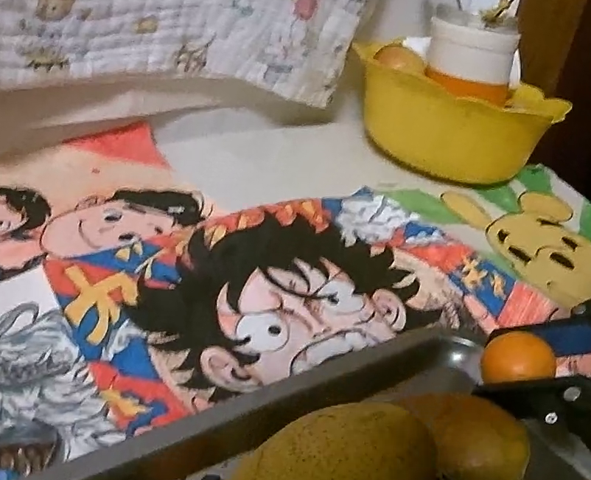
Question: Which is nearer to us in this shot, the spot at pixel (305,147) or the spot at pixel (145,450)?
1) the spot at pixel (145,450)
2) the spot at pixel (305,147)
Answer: 1

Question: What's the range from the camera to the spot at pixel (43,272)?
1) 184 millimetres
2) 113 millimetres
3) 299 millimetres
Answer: 3

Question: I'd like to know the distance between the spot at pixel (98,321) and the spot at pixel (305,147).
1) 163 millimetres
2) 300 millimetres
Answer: 2

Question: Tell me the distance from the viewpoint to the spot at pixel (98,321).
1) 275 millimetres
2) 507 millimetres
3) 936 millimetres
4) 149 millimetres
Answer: 1

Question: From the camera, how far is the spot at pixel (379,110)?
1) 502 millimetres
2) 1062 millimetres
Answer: 1

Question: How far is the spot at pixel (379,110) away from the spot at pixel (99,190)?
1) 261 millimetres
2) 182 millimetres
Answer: 1

